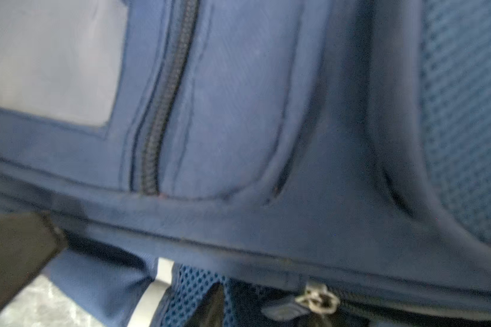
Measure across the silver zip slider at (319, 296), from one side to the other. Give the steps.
Actual size ~ 1.1 cm
Opposite edges: (311, 311), (326, 286)
Size in the image = sqrt((326 - 311)**2 + (311 - 286)**2) = 29 px
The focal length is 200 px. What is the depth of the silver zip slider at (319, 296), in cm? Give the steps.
Distance = focal length * actual size / size in the image = 200 * 1.1 / 29 = 7.6 cm
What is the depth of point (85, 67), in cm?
7.7
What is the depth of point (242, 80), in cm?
6.4
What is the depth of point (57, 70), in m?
0.079
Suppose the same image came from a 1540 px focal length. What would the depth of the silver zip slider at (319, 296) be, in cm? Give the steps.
Distance = focal length * actual size / size in the image = 1540 * 1.1 / 29 = 58.4 cm
